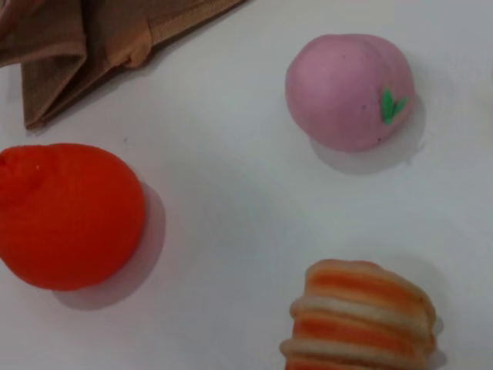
Any idea how wide the pink ball at 347,88 is?
[1] 34 millimeters [2] 61 millimeters [3] 111 millimeters
Answer: 2
Find the depth of the round orange-red fruit at 66,215.
[1] 124 millimeters [2] 229 millimeters
Answer: 2
Find the depth of the pink ball at 347,88.
[1] 205 millimeters [2] 449 millimeters
Answer: 1
